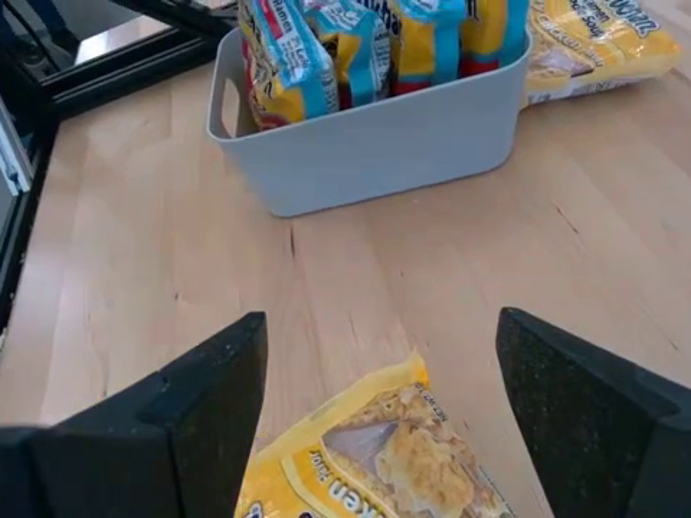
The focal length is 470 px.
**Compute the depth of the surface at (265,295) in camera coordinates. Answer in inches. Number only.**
12.0

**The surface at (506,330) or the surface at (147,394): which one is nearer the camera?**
surface at (147,394)

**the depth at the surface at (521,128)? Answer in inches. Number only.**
13.1

